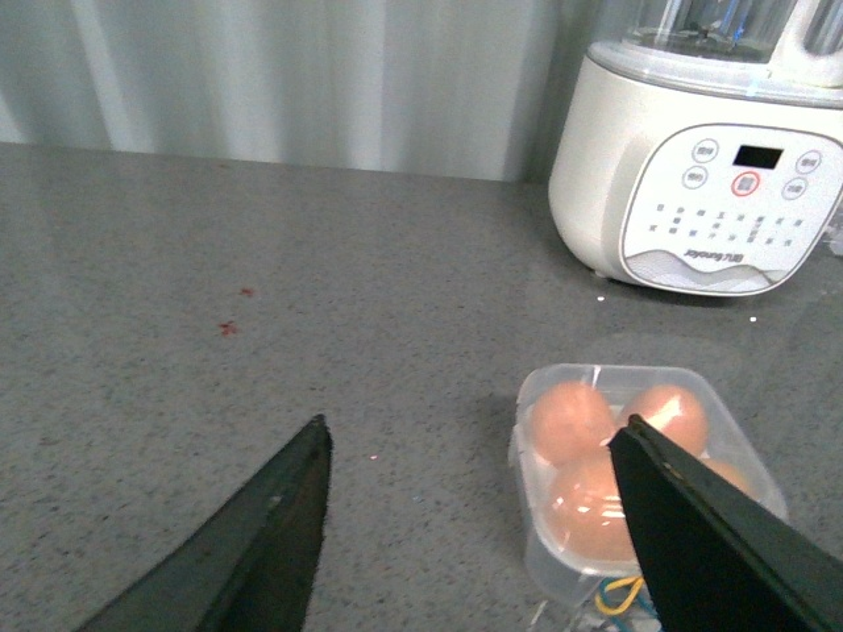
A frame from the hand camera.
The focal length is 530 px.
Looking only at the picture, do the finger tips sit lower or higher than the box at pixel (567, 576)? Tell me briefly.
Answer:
The finger tips are higher in the picture.
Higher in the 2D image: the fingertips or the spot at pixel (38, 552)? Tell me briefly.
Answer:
In the 2D image, the fingertips appear higher than the spot at pixel (38, 552).
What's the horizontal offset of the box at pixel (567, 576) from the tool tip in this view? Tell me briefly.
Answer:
I'd say 2.0 inches to the right.
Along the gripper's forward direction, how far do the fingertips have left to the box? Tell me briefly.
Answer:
2.3 inches more.
